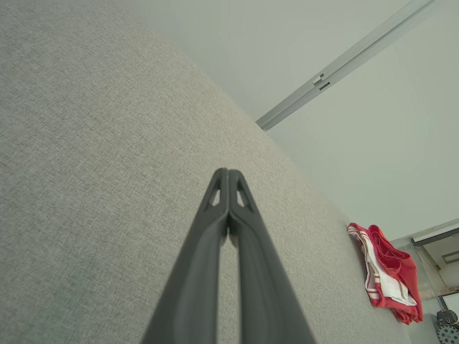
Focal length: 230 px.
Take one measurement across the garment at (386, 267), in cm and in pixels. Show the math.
True span ≈ 20.4 cm
Endpoints: (375, 230), (404, 323)
Span in the image = √((404 − 375)² + (323 − 230)²) = 97 px
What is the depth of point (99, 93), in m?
0.210
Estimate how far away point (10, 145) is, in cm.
14.4
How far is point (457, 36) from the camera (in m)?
0.584
